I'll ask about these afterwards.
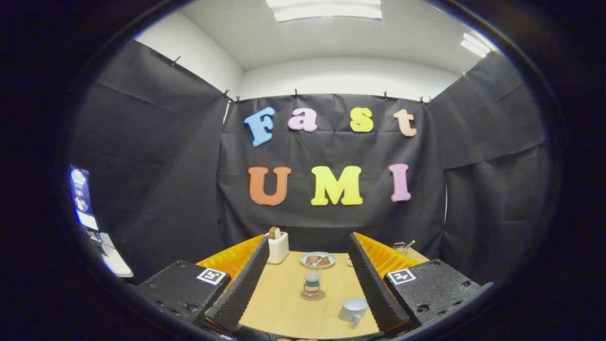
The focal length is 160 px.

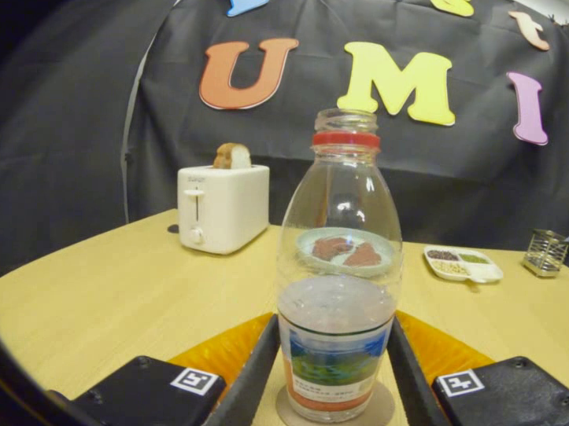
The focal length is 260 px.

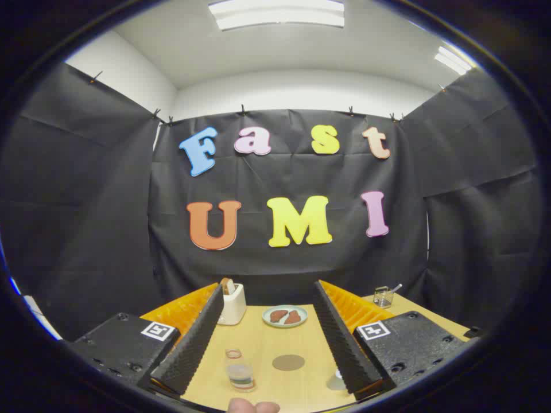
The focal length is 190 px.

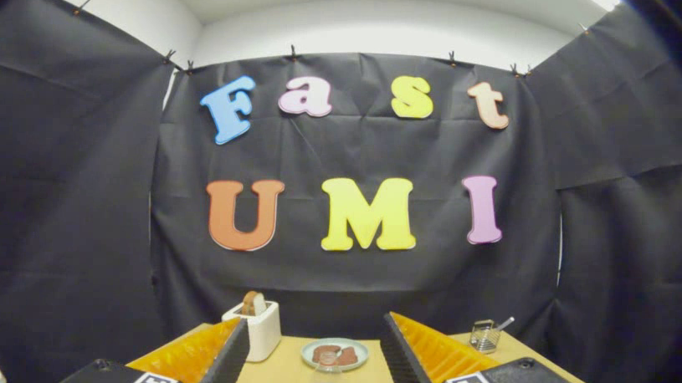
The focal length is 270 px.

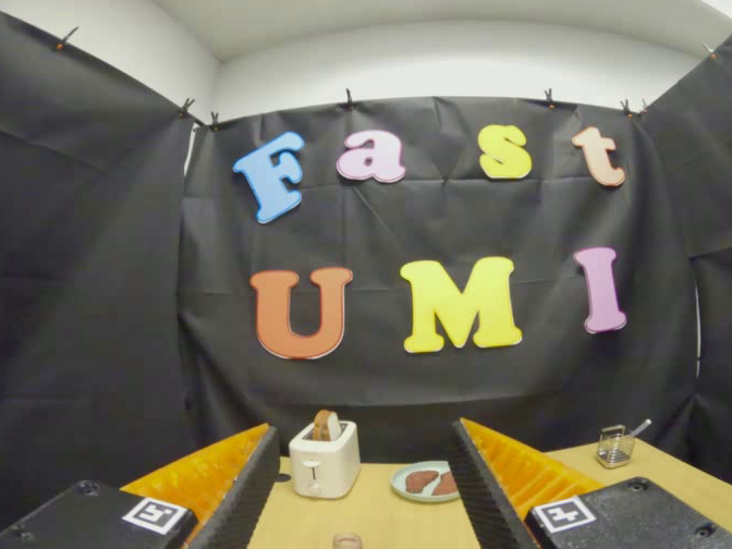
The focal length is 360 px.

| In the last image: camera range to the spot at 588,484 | 7.8cm |
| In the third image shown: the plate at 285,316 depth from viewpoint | 67.4cm |
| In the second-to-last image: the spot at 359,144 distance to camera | 105.8cm |
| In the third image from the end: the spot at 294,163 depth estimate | 107.7cm |
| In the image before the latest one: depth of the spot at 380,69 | 116.8cm |
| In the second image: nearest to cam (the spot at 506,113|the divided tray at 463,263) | the divided tray at 463,263 |
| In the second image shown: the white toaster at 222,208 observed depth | 41.1cm |
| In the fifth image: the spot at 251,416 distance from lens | 93.4cm |
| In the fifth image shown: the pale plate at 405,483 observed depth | 67.7cm |
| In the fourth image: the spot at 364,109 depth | 110.6cm |
